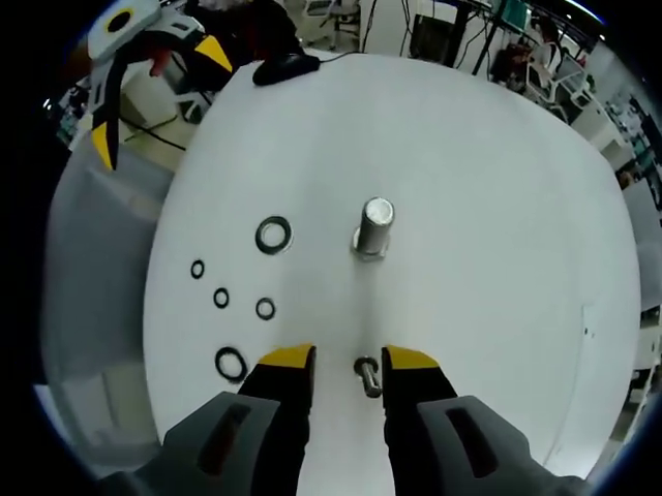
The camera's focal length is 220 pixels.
Q1. Tell me by how much pixel 202,126 is farther from the camera than pixel 461,318.
A1. roughly 7.6 cm

Q2. What's the range from the camera to pixel 407,92?
A2. roughly 23.5 cm

Q3. Depth comparison between pixel 339,369 and pixel 424,140: which is farther?
A3. pixel 424,140

Q4. Report the depth value at pixel 330,124.
A4. roughly 21.9 cm

Q5. Say the depth of pixel 489,284.
A5. roughly 16.7 cm

Q6. Not the pixel distance, the real one: how far is pixel 424,140 from pixel 489,284?
A6. roughly 16.8 cm

